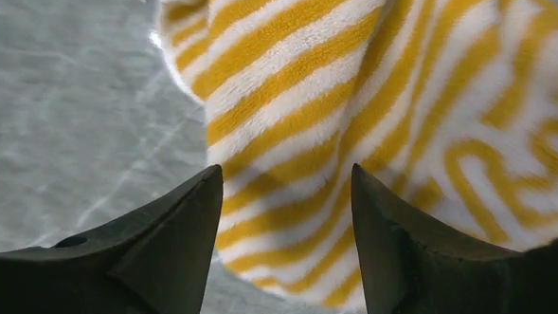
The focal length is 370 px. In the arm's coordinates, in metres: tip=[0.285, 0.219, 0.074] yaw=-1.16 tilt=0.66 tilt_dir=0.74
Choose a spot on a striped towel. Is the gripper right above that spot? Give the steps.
Striped towel: pixel (340, 35)
Going straight down, the gripper lands at: (284, 175)
Offset right in the picture ≈ 0.020 m
Offset up in the picture ≈ 0.053 m
Picture right, in the arm's axes = (cos(yaw), sin(yaw)) = (cos(-1.16), sin(-1.16)) = (0.399, -0.917)
Picture up, in the arm's axes = (-sin(yaw), cos(yaw)) = (0.917, 0.399)
Move = offset right × picture right + offset up × picture up = 0.020 × (0.399, -0.917) + 0.053 × (0.917, 0.399) = (0.057, 0.003) m
New position = tip + move = (0.285, 0.219) + (0.057, 0.003) = (0.342, 0.222) m
Distance to move = √(0.057² + 0.003²) = 0.057 m
Lined up (within 0.02 m)? 0.057 ≥ 0.02, so no
